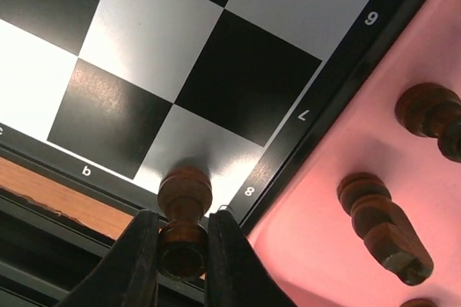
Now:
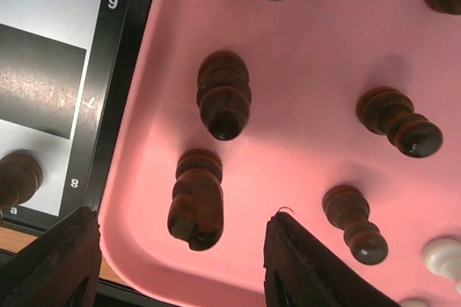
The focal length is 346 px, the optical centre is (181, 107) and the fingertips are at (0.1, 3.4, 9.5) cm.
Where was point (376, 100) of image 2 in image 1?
out of view
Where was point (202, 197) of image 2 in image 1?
[404, 229]
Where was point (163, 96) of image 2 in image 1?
[354, 117]
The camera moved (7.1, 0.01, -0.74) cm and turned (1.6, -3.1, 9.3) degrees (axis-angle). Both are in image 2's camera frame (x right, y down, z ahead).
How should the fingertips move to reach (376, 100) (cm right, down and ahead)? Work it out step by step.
Same point in image 1: out of view, so can't triangulate
Depth by eye ≈ 10.9 cm
Right of the camera = (x - centre x) × depth / focal length = (376 - 181) × 10.9 / 346 = 6.1 cm
Down from the camera = (y - centre y) × depth / focal length = (100 - 107) × 10.9 / 346 = -0.2 cm
Offset = (right, down, depth) - fingertips = (6.1, -0.2, 10.9) - (0.1, 3.4, 9.5) = (6.0, -3.6, 1.4) cm
Between the fingers? no
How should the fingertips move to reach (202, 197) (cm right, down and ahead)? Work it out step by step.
Same point in image 1: (404, 229)
Lens distortion: small
Corrected for the turn = (404, 229) rotated by (-1.6, 3.1, -9.3) degrees = (452, 204)
Shift in x = 452 - 202 = 250 px
Pixels from centre = 452 - 181 = 271 px
Depth = (focal length × move right - pixels from centre × move ahead) / shift = (346 × 7.1 - 271 × (-0.74)) / 250 = (2456.6 - (-200.54)) / 250 = 2657.14 / 250 = 10.6 cm
Right of the camera = (x - centre x) × depth / focal length = (202 - 181) × 10.6 / 346 = 0.6 cm
Down from the camera = (y - centre y) × depth / focal length = (197 - 107) × 10.6 / 346 = 2.8 cm
Offset = (right, down, depth) - fingertips = (0.6, 2.8, 10.6) - (0.1, 3.4, 9.5) = (0.5, -0.6, 1.1) cm
Between the fingers? maybe
